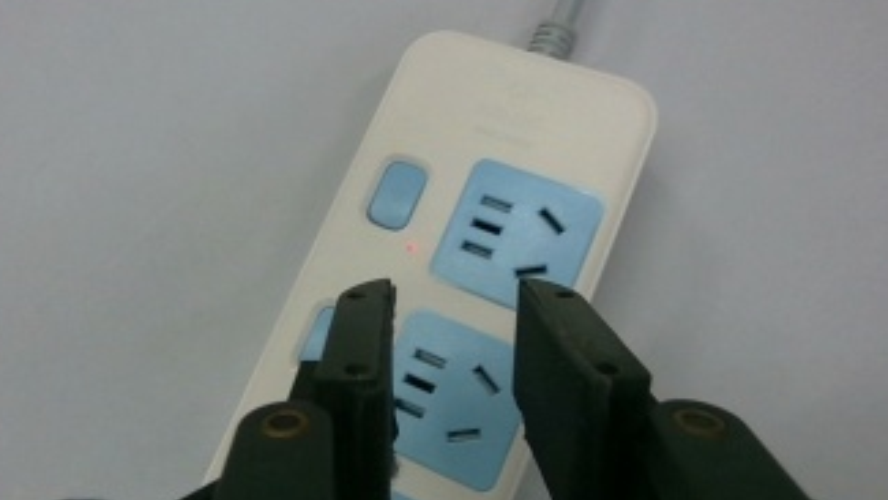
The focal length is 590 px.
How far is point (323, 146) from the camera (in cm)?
19.5
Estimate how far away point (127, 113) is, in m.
0.212
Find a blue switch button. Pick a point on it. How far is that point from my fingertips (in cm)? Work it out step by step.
Where the fingertips would meet: pixel (461, 321), depth: about 11.2 cm
Blue switch button: pixel (405, 178), depth: about 15.6 cm
Forward = object depth - fingertip depth = 15.6 - 11.2 = 4.4 cm
Right of the fingertips: about -1.0 cm
Down from the fingertips: about -3.5 cm
Distance = sqrt(forward^2 + right^2 + down^2) = sqrt(4.4^2 + (-1.0)^2 + (-3.5)^2) = 5.7 cm
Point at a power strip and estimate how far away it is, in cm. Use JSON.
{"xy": [484, 192], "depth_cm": 15.1}
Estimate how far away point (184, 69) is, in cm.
21.2
